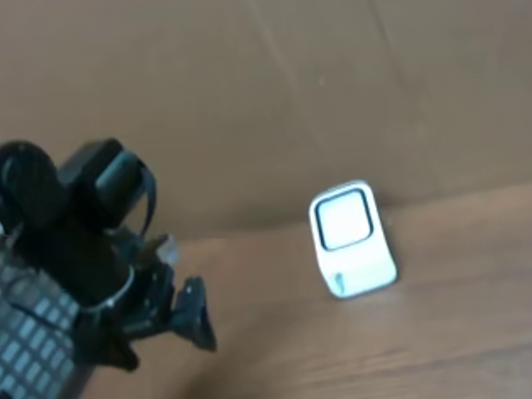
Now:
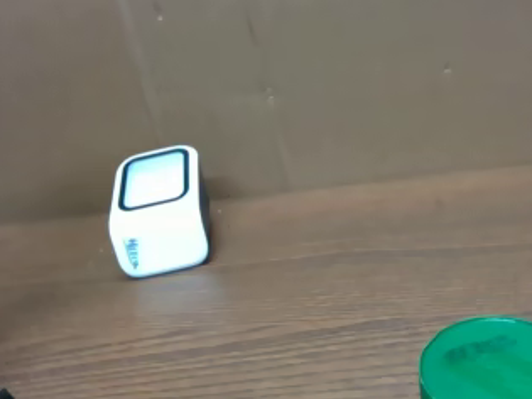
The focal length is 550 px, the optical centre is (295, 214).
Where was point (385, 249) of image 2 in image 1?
out of view
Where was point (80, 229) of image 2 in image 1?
[277, 242]
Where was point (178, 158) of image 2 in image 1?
[357, 197]
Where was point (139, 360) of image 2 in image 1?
[373, 376]
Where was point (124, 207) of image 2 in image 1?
[326, 248]
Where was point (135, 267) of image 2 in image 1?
[343, 292]
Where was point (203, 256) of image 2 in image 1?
[393, 278]
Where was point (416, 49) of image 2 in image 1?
out of view
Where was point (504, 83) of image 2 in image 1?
out of view
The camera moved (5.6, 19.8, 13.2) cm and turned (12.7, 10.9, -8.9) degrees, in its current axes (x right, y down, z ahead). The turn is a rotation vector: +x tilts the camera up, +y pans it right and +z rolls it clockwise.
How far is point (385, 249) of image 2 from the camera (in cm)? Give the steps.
Match in image 1: out of view, so can't triangulate
Estimated depth: about 49.2 cm
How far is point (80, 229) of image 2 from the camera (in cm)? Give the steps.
Match in image 1: (277, 242)
Lens distortion: small
With the camera's turn undone = (277, 242) rotated by (-12.7, -10.9, 8.9) degrees = (153, 358)
Parallax in y = 358 - 229 = 129 px
Pixels from centre = 358 - 214 = 144 px
Depth = (focal length * move down - pixels from centre * move ahead) / parallax = (550 * 19.8 - 144 * 13.2) / 129 = (10890 - 1900.8) / 129 = 8989.2 / 129 = 69.7 cm
